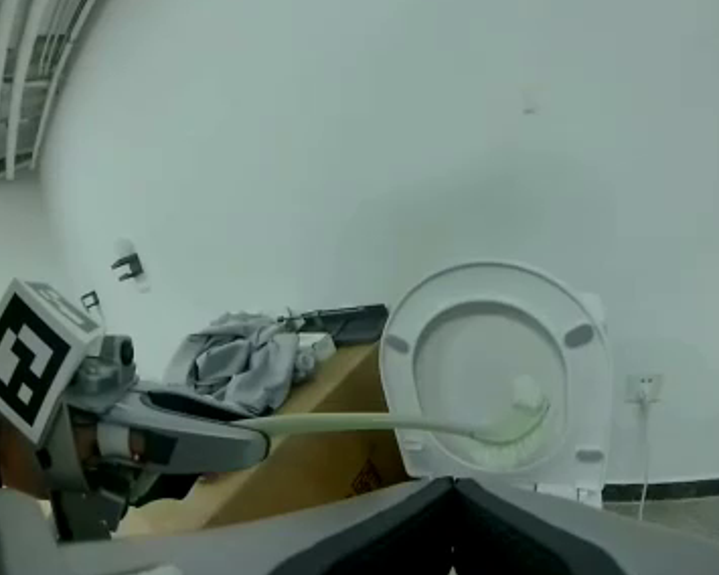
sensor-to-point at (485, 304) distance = 37.9 cm.
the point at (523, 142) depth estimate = 47.2 cm.
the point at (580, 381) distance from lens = 31.2 cm.
